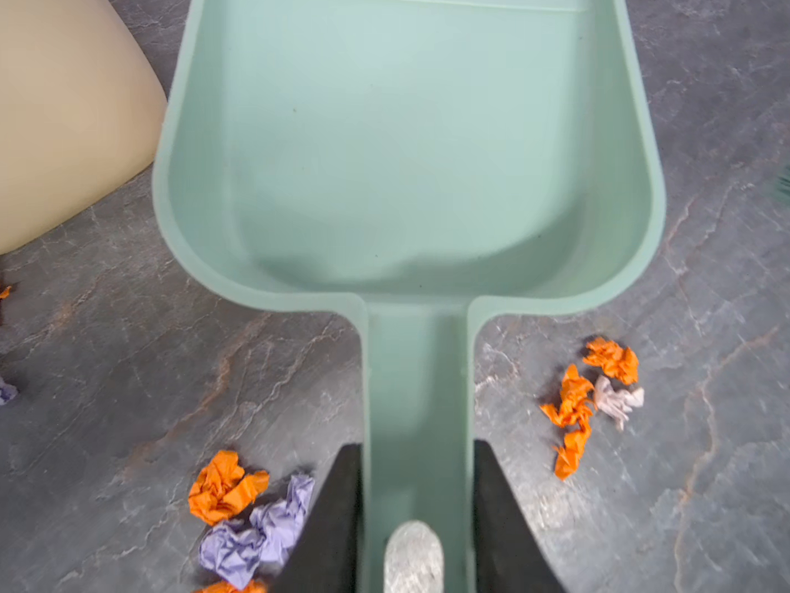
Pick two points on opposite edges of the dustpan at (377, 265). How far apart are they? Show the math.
True size ~ 11.4 cm
Endpoints: (171, 249), (628, 286)
Apparent size = sqrt((628 - 171)**2 + (286 - 249)**2) = 458 px
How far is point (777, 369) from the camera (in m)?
0.27
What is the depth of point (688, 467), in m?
0.25
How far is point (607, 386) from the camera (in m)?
0.25
